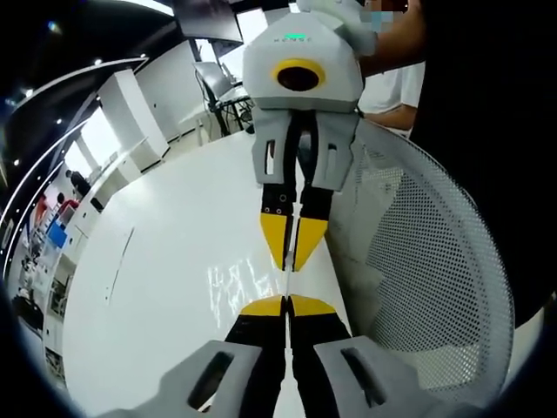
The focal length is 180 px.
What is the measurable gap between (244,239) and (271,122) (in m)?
0.24

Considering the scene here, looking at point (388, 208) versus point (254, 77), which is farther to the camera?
point (388, 208)

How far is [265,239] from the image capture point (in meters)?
0.32

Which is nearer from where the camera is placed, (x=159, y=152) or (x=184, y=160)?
(x=184, y=160)

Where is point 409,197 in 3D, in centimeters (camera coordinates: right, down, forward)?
(15.0, -1.5, 18.5)

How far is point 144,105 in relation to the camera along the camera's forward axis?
9.187 ft

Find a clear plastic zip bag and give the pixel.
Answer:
[233,283]

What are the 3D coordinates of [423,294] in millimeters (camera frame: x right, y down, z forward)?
(155, 94, 147)

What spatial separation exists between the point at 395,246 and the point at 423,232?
46 mm

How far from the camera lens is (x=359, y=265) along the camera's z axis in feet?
0.84

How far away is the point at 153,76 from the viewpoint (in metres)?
2.69

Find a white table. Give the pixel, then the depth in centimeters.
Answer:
(157, 261), 34.8 centimeters

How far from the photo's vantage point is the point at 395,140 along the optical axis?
19.1cm

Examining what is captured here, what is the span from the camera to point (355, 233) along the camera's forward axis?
0.908 ft

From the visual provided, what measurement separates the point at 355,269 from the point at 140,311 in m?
0.43

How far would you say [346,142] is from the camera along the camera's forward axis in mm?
125

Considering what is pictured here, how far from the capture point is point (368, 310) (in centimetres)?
20.5

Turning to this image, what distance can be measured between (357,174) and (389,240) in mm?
114

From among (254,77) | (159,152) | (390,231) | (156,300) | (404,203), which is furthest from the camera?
(159,152)
